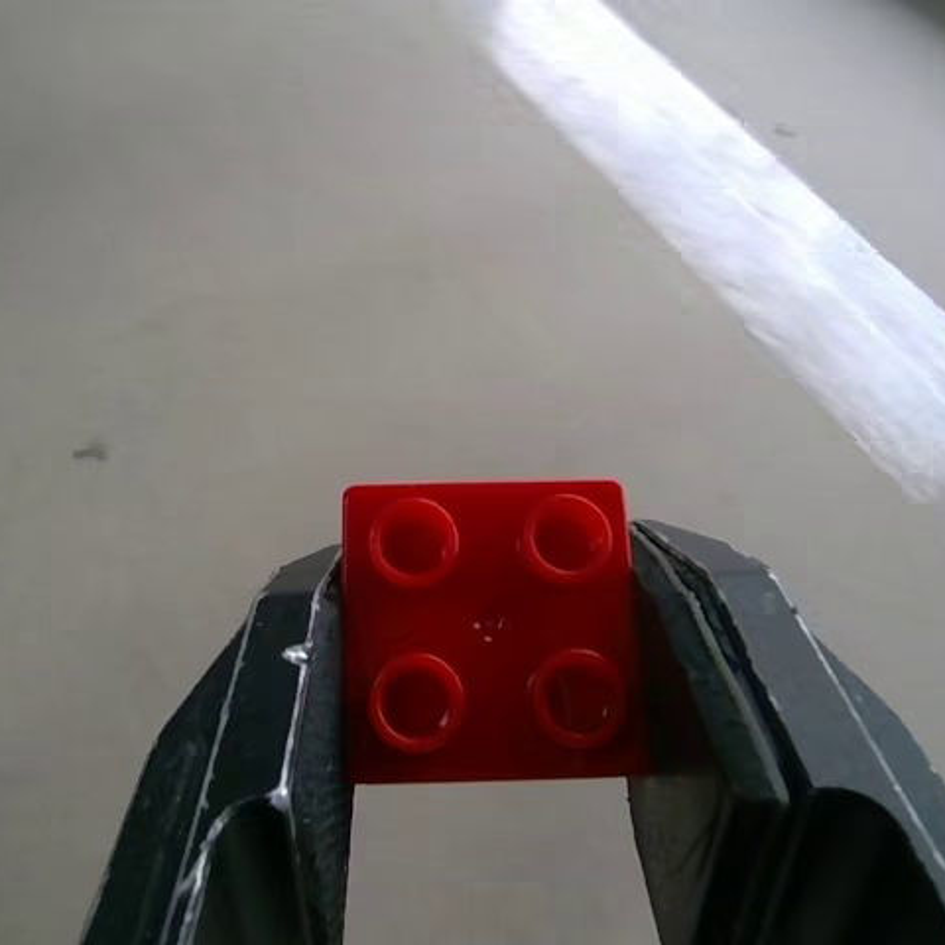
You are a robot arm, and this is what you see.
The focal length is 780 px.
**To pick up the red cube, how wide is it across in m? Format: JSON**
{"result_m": 0.030}

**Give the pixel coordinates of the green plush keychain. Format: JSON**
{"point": null}

